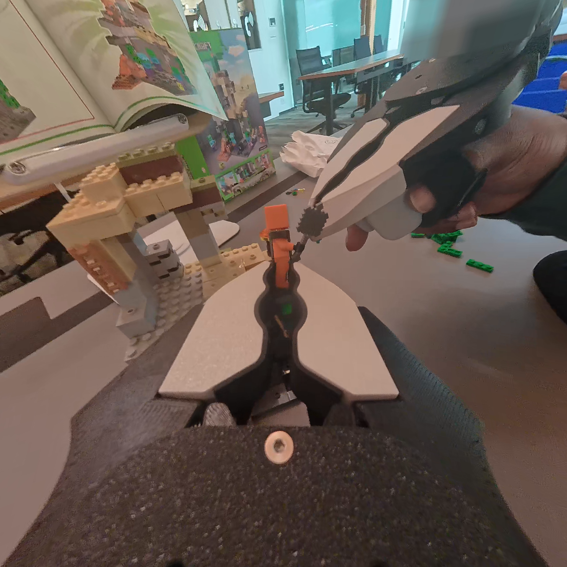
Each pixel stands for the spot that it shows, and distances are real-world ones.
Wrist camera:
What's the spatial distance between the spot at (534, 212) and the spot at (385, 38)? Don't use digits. Six hundred fifty-one centimetres
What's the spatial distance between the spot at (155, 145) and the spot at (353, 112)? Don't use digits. Four hundred seventy-two centimetres
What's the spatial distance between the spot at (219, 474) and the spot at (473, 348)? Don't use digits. Twenty-four centimetres
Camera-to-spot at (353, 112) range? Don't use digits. Three hundred ninety-seven centimetres
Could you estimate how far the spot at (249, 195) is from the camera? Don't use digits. Fifty-four centimetres
